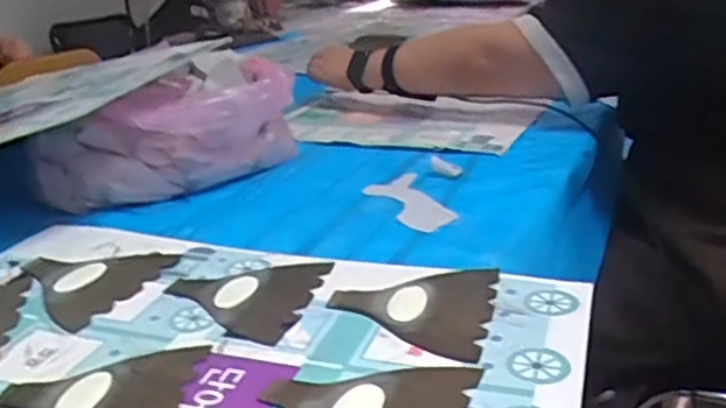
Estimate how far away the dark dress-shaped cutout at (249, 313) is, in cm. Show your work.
Edges: (165, 292), (331, 270)
True span ≈ 13.9 cm
Apparent span = √((331 − 165)² + (292 − 270)²) = 167 px
Focal length ≈ 690 px
Distance from the camera = focal length × true span / apparent span = 690 × 13.9 / 167 = 57.4 cm
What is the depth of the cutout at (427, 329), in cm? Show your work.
Edges: (329, 299), (487, 330)
True span ≈ 12.4 cm
Apparent span = √((487 − 329)² + (330 − 299)²) = 161 px
Distance from the camera = focal length × true span / apparent span = 690 × 12.4 / 161 = 53.1 cm
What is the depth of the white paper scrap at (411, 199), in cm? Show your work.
Edges: (362, 190), (458, 217)
True span ≈ 10.5 cm
Apparent span = √((458 − 362)² + (217 − 190)²) = 100 px
Distance from the camera = focal length × true span / apparent span = 690 × 10.5 / 100 = 72.5 cm
